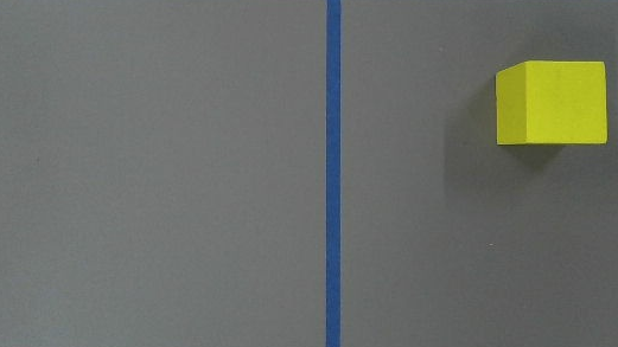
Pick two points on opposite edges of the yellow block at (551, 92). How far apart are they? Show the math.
True size ~ 5.0 cm
Edge pixels: (551, 62), (551, 143)
Apparent size = 143 - 62 = 81 px
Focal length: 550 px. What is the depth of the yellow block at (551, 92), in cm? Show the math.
Distance from the camera = focal length * true size / apparent size = 550 * 5.0 / 81 = 34.0 cm
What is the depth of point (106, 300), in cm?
37.9
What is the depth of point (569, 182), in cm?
38.2
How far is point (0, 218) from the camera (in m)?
0.38
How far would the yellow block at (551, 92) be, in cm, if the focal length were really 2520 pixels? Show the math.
Distance from the camera = focal length * true size / apparent size = 2520 * 5.0 / 81 = 155.6 cm
